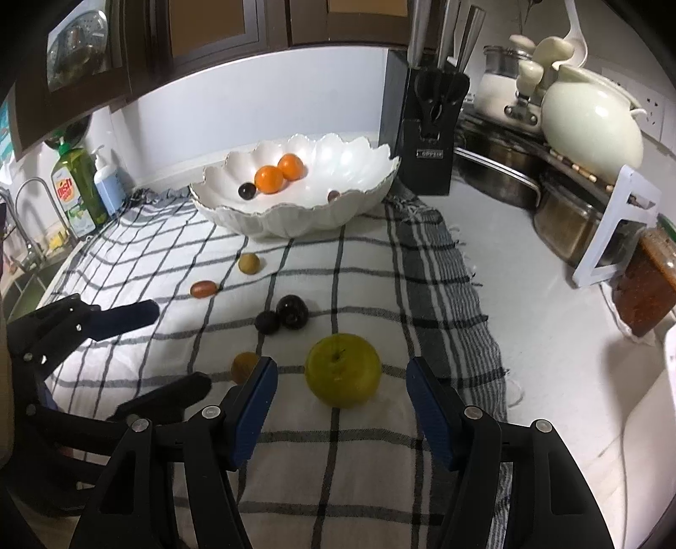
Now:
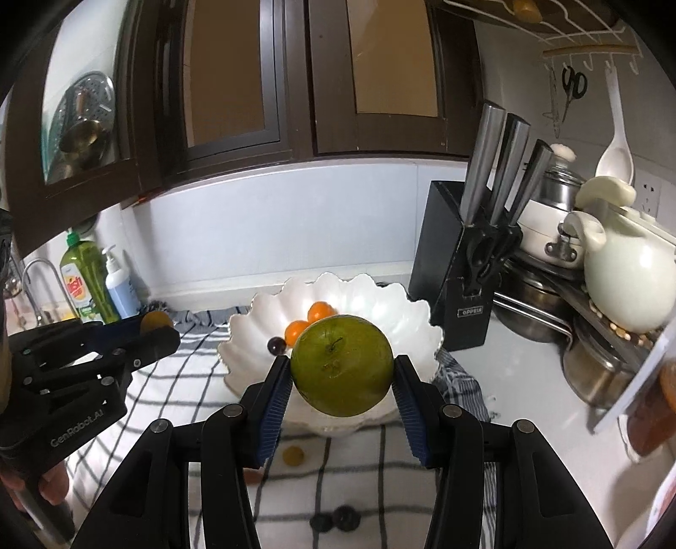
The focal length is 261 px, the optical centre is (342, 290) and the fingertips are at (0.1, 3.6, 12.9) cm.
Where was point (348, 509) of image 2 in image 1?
[294, 296]
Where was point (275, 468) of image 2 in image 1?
[232, 278]
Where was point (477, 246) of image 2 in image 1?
[422, 81]
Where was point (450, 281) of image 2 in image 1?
[406, 122]
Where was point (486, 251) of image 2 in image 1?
[433, 87]
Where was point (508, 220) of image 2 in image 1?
[455, 67]
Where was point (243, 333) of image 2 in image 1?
[217, 181]
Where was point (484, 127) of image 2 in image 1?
out of view
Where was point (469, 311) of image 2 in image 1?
[429, 153]
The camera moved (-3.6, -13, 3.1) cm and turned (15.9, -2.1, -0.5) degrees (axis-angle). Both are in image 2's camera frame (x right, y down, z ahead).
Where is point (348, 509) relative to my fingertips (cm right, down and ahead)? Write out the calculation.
In image 1: (294, 296)
Lens distortion: too large to triangulate
Depth ≈ 16.8 cm
Right of the camera ≈ 0.6 cm
Down from the camera ≈ 19.1 cm
From the fingertips = (right, down, depth) - fingertips = (0.6, 19.1, 16.8) - (0.1, 3.6, 12.9) = (0.5, 15.5, 3.9) cm
Between the fingers? no
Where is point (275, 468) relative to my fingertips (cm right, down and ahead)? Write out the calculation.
In image 1: (232, 278)
Lens distortion: too large to triangulate
Depth ≈ 22.5 cm
Right of the camera ≈ -7.1 cm
Down from the camera ≈ 18.9 cm
From the fingertips = (right, down, depth) - fingertips = (-7.1, 18.9, 22.5) - (0.1, 3.6, 12.9) = (-7.2, 15.3, 9.6) cm
Between the fingers? no
